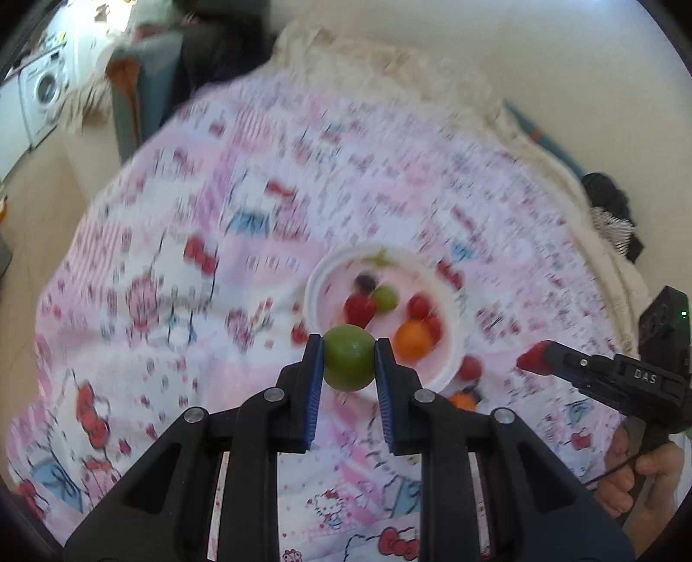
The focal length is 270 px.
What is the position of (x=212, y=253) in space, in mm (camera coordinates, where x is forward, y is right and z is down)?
(254, -142, -25)

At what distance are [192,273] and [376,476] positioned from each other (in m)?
0.261

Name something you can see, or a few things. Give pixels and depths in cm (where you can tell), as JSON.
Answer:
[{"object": "cream fabric", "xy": [410, 73], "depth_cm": 101.3}, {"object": "black garment", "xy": [610, 203]}, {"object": "washing machine", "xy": [39, 96]}, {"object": "white plate", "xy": [318, 280], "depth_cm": 28.7}, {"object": "strawberry", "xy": [358, 309], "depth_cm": 27.8}, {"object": "green grape", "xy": [385, 298], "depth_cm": 30.3}]

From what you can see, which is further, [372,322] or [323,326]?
[372,322]

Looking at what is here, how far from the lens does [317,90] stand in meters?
0.712

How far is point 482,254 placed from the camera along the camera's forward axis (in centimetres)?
41.6

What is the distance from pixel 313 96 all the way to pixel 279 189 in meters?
0.516

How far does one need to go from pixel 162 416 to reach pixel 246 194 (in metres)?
0.285

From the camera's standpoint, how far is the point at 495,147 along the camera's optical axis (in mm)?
867

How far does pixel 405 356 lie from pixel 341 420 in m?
0.096

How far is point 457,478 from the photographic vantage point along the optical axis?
0.044m

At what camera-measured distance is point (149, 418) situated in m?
0.150

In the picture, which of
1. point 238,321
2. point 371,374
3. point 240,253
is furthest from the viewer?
point 240,253

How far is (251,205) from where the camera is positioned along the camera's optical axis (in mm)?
313

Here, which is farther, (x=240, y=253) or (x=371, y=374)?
(x=240, y=253)

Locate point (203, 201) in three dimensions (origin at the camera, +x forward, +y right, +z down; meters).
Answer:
(0.276, -0.173, -0.091)

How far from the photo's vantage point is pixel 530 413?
267 millimetres

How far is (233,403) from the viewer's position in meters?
0.191
